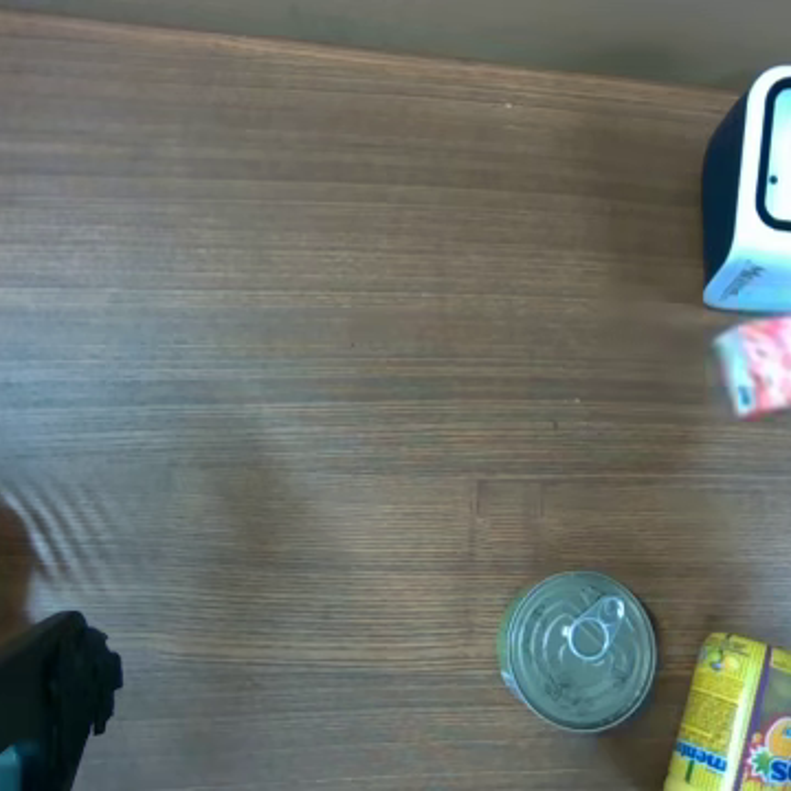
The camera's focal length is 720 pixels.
What's the minimum gripper opening that fits around the can at (576, 644)?
a) 8 cm
b) 12 cm
c) 20 cm

a

